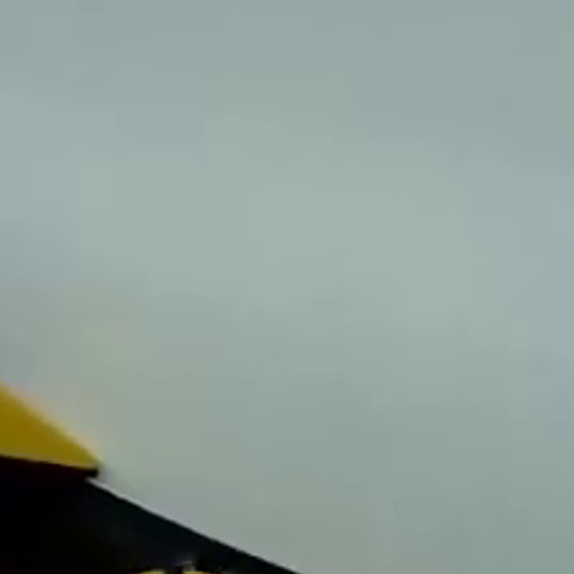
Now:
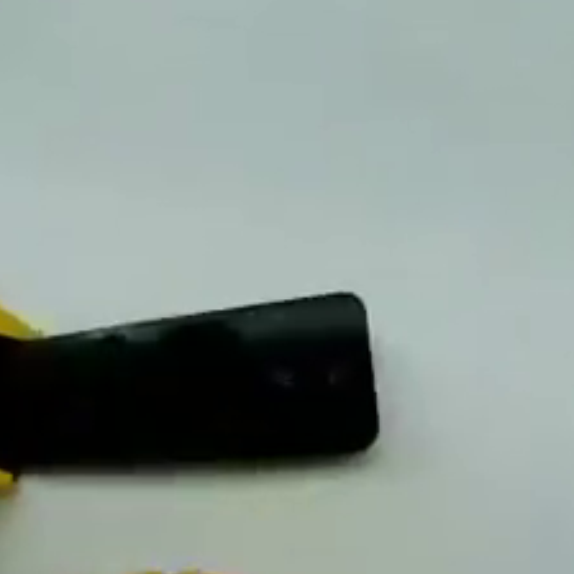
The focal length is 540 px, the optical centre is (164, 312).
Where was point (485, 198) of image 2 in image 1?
[496, 66]
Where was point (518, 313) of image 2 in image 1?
[531, 146]
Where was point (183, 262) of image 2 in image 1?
[250, 112]
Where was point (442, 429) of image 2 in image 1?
[482, 226]
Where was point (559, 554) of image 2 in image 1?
out of view
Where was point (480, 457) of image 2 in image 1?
[515, 247]
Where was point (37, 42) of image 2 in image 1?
out of view
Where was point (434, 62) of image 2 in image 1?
out of view
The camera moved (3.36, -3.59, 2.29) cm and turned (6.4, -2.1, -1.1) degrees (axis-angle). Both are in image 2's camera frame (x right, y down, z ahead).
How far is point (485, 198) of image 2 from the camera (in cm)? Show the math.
Same point in image 1: (496, 66)
Lens distortion: too large to triangulate
Estimated depth ~ 13.3 cm
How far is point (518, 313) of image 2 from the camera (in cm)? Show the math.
Same point in image 1: (531, 146)
Lens distortion: too large to triangulate
Estimated depth ~ 11.6 cm
